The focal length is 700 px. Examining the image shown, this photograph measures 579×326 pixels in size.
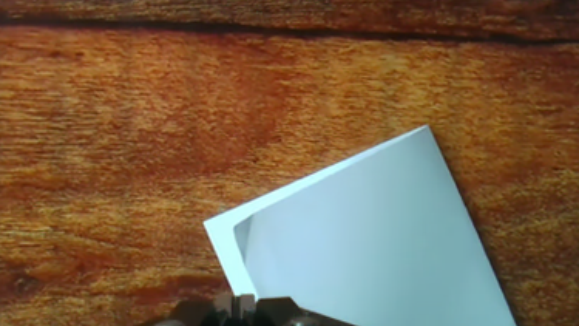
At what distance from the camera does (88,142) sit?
420 millimetres

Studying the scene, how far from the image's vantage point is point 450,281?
17.17 inches

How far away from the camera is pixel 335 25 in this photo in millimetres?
422

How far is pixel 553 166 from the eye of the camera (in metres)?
0.436

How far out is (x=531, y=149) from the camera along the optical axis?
0.435 metres

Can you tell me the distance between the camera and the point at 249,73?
422mm

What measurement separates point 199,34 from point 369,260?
17.2cm

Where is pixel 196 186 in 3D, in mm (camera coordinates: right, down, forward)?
(-57, 14, 425)

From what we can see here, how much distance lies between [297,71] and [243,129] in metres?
0.048

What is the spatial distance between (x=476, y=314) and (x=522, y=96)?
0.135 m

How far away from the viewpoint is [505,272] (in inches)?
17.32

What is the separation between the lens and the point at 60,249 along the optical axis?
0.424 meters

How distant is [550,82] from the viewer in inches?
17.00

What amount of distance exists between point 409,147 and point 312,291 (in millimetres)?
105

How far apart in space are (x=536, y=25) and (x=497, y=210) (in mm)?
115

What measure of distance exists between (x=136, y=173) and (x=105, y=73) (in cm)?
6.4

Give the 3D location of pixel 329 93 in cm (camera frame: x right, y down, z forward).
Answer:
(2.5, -4.2, 42.5)

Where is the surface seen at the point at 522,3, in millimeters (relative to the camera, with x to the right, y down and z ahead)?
(141, -97, 427)
